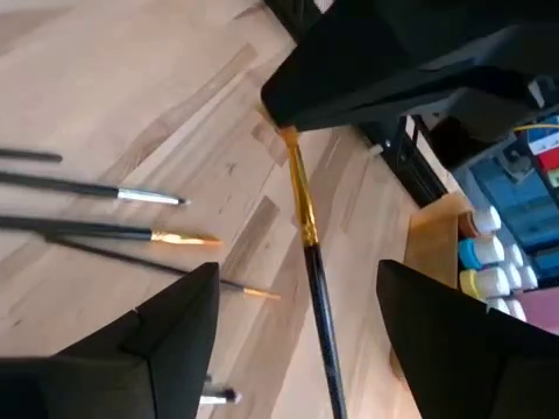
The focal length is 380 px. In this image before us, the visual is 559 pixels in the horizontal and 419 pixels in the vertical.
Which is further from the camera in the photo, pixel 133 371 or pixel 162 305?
pixel 162 305

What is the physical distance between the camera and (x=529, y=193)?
334.2 cm

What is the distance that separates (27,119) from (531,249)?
4386 mm

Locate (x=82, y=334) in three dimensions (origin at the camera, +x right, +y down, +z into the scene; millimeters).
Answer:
(-101, 64, 188)

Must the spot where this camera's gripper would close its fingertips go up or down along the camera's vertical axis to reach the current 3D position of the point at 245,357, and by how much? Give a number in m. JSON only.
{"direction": "down", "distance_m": 0.082}

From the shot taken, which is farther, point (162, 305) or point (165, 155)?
point (165, 155)

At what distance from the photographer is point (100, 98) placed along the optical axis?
241mm

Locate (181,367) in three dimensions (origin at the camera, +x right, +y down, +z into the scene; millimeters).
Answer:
(-19, 30, 71)

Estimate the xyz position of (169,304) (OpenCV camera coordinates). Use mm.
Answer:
(-22, 19, 75)

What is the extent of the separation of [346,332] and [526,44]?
0.29 m

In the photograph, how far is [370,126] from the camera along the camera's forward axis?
47.9 cm

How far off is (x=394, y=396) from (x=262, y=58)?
1.179 ft

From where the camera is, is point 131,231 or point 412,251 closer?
point 131,231

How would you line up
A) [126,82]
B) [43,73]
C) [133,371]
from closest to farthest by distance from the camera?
1. [133,371]
2. [43,73]
3. [126,82]

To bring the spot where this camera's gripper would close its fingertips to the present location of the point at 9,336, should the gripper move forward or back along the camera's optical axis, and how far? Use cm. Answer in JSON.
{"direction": "forward", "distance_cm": 5.7}

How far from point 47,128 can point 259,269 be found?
6.68 inches

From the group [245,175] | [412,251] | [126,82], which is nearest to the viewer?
[126,82]

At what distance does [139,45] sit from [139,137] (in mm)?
81

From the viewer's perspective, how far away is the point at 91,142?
0.742ft

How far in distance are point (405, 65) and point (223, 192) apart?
0.22 meters

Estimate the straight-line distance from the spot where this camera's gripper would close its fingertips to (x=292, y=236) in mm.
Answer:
222

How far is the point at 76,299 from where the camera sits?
19.1 centimetres

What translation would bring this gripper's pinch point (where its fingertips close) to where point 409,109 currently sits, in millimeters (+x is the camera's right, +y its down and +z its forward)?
(31, -48, 4)

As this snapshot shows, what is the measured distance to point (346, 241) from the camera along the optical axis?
389 millimetres

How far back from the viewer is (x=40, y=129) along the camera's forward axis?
8.13 inches

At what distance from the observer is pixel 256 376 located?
0.26m

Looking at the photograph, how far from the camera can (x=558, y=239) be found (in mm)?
3539
